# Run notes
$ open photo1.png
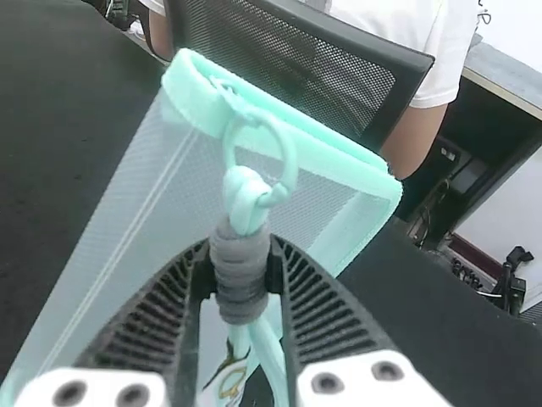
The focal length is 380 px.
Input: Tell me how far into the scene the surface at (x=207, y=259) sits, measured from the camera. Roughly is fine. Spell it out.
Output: twelve centimetres
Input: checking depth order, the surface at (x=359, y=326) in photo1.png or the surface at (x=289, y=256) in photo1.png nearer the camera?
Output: the surface at (x=359, y=326) in photo1.png
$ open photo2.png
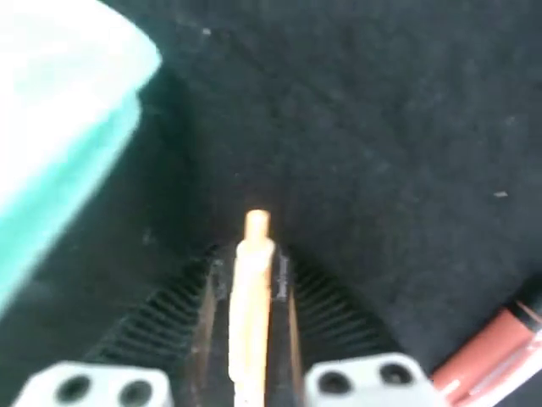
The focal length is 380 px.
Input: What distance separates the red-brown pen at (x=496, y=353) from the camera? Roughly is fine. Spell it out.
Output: thirteen centimetres
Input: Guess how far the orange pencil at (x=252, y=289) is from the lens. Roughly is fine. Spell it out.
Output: thirteen centimetres
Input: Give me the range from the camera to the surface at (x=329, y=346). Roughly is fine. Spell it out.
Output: nine centimetres
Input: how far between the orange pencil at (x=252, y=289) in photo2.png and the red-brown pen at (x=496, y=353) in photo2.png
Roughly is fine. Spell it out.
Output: nine centimetres
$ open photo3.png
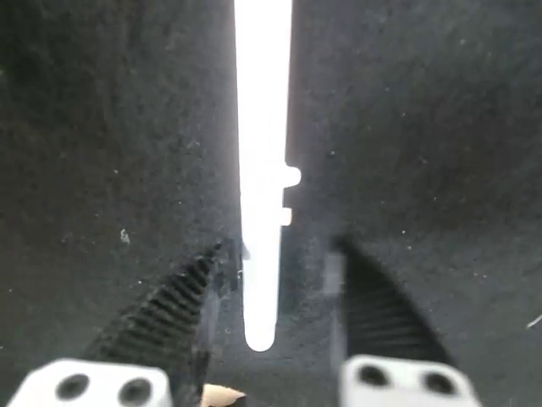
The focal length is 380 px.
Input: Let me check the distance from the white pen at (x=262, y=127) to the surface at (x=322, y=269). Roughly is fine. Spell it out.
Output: six centimetres
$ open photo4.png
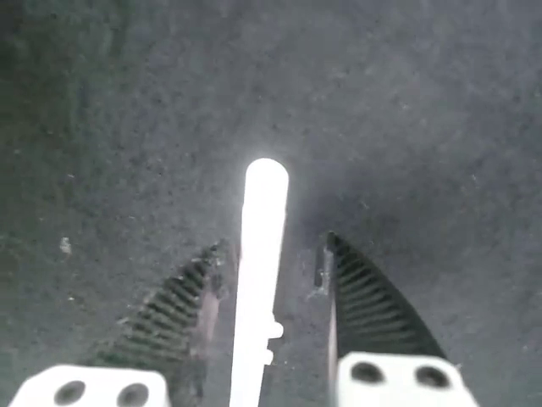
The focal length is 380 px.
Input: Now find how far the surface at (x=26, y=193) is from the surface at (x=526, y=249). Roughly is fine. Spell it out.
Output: seventeen centimetres
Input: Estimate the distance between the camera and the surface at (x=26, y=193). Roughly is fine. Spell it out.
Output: thirteen centimetres
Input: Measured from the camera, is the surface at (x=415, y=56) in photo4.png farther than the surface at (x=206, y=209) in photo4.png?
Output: nope
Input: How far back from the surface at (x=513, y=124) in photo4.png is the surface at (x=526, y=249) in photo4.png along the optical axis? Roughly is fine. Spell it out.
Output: two centimetres
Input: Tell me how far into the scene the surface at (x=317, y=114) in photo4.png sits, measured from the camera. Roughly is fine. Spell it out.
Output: eleven centimetres
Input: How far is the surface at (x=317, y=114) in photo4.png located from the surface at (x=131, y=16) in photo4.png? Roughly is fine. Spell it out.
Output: six centimetres
